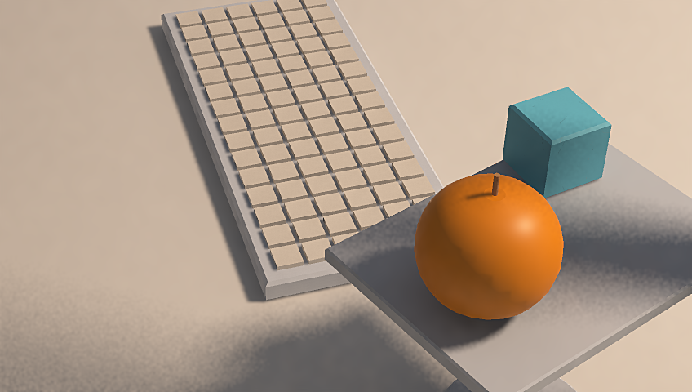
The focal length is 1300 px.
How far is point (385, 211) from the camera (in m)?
0.787
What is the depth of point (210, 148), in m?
0.847
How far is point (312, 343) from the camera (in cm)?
72.4
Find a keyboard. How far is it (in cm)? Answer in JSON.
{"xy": [296, 131], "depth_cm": 84.6}
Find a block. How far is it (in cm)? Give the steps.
Location: (556, 141)
Endpoints: (504, 159), (610, 124)
Span in the image = √((610 − 504)² + (159 − 124)²) = 112 px
Actual span ≈ 5.6 cm
Depth = focal length × actual span / span in the image = 1300 × 5.6 / 112 = 65.0 cm
